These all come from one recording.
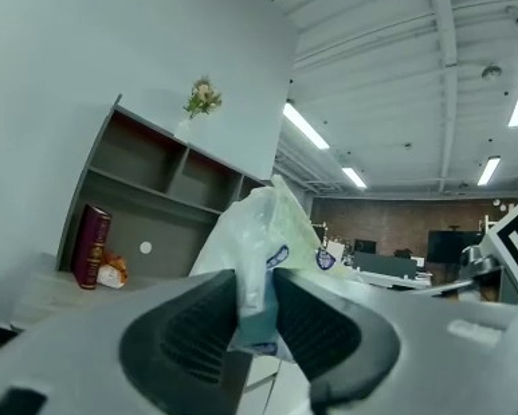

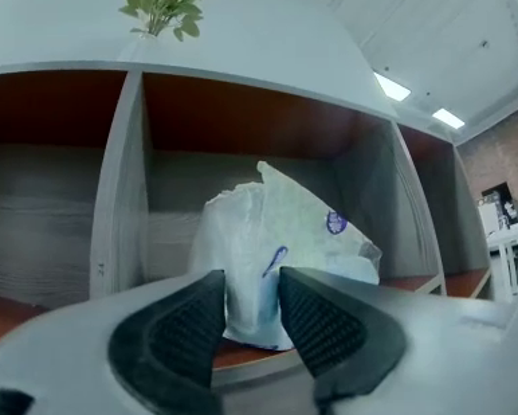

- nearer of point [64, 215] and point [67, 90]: point [67, 90]
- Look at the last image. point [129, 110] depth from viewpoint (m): 0.12
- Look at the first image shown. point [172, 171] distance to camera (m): 0.78
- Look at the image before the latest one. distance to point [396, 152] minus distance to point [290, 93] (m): 0.86
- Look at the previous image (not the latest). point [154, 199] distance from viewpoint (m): 0.79
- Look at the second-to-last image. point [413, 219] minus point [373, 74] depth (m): 2.79
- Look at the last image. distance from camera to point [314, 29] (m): 0.52
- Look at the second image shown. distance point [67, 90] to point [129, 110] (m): 0.09
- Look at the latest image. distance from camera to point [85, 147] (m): 0.20
